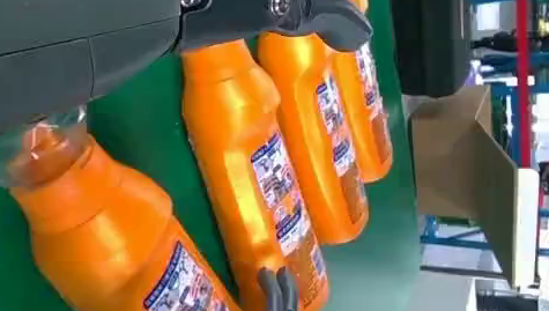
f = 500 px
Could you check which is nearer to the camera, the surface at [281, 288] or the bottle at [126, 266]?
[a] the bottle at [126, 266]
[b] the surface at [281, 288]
a
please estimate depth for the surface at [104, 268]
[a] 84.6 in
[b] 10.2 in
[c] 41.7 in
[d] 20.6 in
b
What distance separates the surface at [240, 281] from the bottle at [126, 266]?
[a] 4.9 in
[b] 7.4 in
b
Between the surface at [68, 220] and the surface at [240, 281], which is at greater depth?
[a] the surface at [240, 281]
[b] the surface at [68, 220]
a
